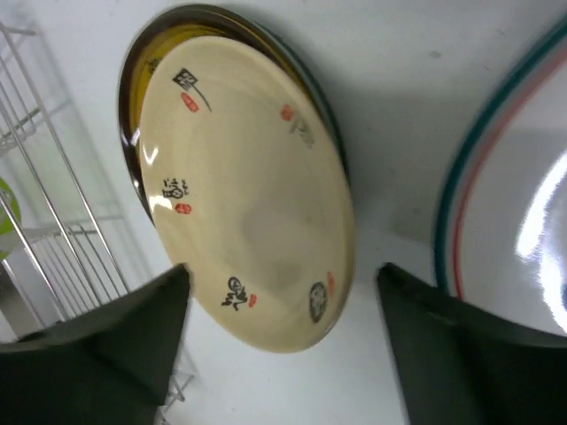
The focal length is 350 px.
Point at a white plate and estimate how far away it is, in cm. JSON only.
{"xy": [257, 212], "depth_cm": 17.7}
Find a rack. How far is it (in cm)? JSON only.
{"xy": [67, 250], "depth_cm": 42.9}
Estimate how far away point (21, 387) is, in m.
0.06
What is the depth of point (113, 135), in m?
0.27
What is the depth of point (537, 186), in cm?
12.1
